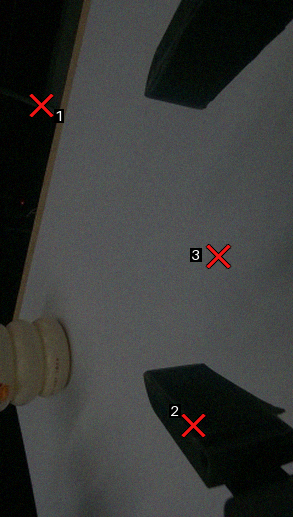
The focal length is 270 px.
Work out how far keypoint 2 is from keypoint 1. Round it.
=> 169 cm.
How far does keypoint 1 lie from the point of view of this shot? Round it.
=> 140 cm.
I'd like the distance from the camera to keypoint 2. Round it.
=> 6 cm.
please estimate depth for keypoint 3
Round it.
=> 16 cm.
